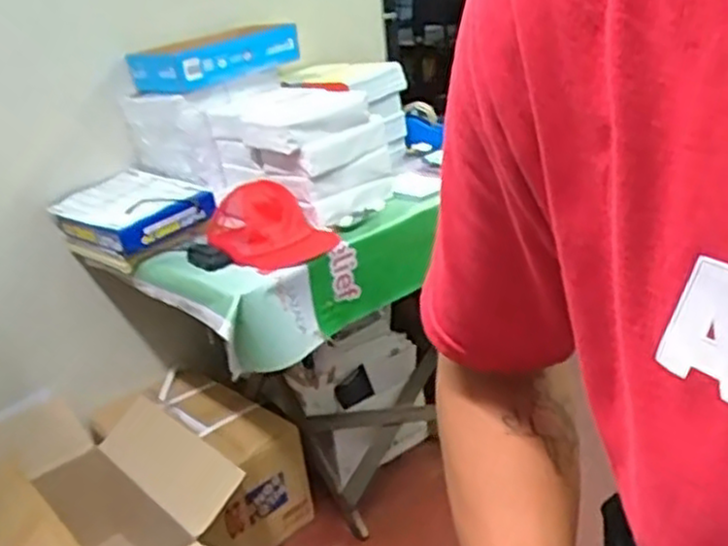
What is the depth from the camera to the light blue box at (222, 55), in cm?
172.2
